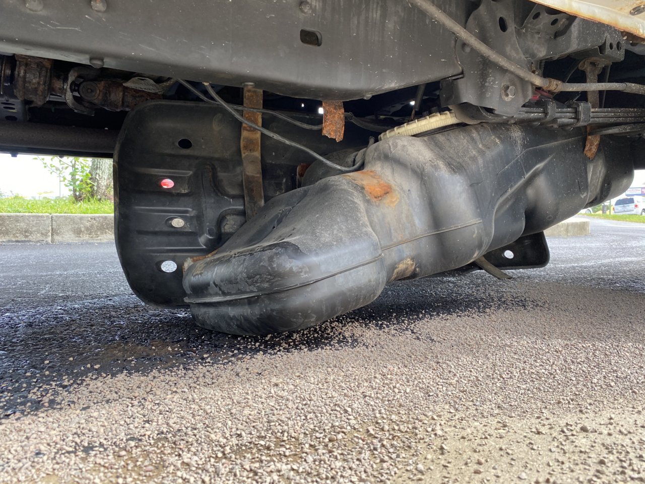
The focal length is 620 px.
How far off is the black electrical cable at <275, 135> from whoever took this picture (meters)? Digits only.
Answer:
1.19
